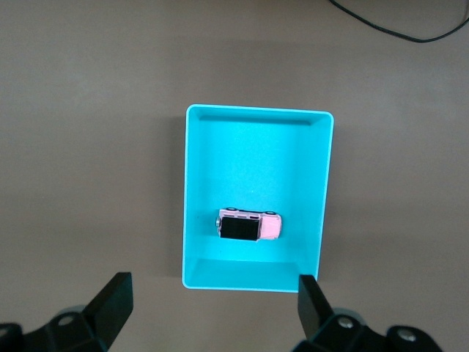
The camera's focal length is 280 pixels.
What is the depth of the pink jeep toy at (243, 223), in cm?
55.1
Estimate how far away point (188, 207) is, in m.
0.51
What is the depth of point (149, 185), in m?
0.57
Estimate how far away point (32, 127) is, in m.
0.55
